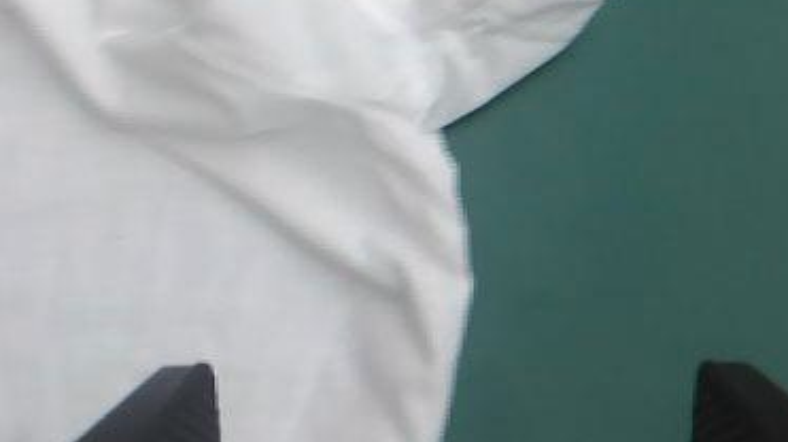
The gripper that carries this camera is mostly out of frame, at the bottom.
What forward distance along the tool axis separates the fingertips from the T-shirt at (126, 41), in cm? 26.2 cm
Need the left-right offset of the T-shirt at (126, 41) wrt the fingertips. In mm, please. left by 113 mm
